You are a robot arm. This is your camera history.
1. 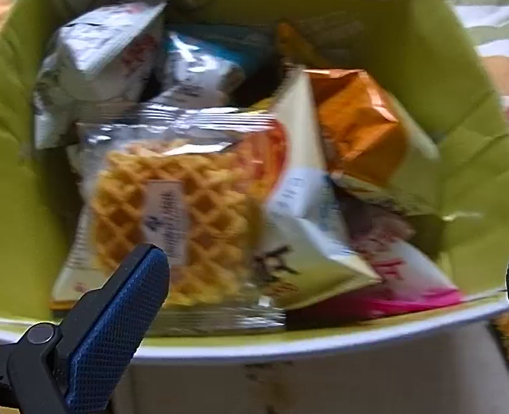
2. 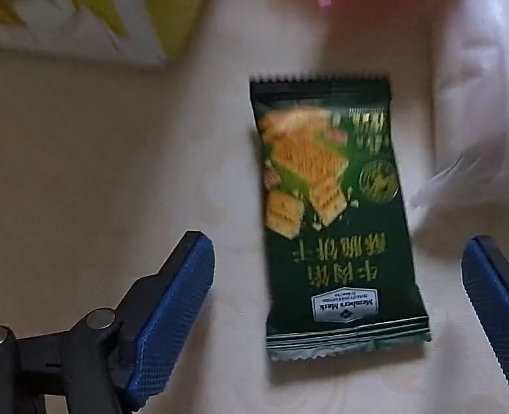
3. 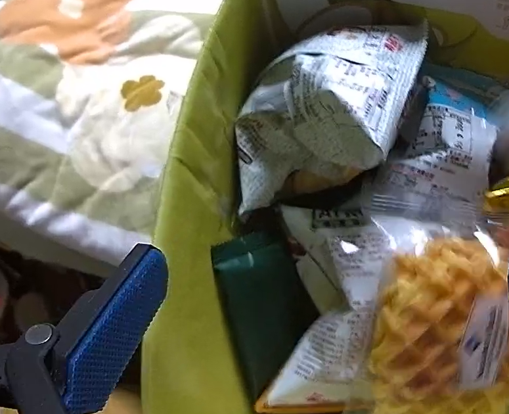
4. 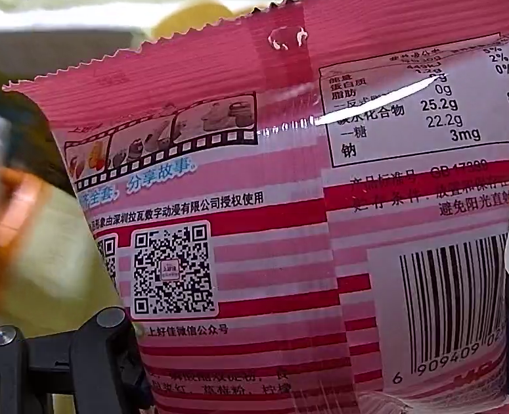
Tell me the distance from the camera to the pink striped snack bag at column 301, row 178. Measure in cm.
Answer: 7.1 cm
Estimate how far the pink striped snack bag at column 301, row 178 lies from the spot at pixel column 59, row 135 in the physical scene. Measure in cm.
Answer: 5.8 cm
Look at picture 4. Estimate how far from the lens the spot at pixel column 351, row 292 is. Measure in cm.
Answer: 7.1 cm
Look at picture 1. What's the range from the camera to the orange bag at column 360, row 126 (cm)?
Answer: 22.4 cm
